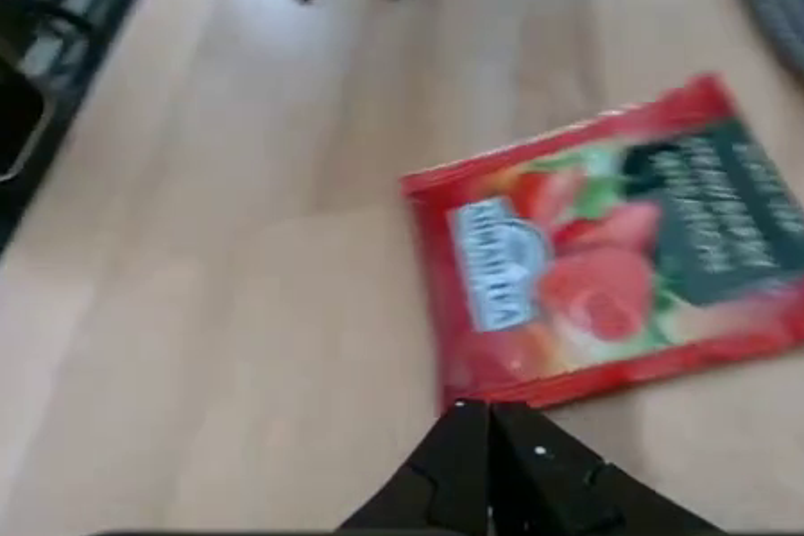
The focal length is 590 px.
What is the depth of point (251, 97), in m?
0.185
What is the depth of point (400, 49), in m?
0.175
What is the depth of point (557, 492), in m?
0.070
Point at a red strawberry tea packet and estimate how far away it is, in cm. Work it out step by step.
Location: (631, 266)
Edges: (431, 304), (791, 199)
Size in the image = sqrt((791 - 431)^2 + (304 - 199)^2) = 375 px
True size: about 7.5 cm
Depth = focal length * true size / size in the image = 590 * 7.5 / 375 = 11.8 cm
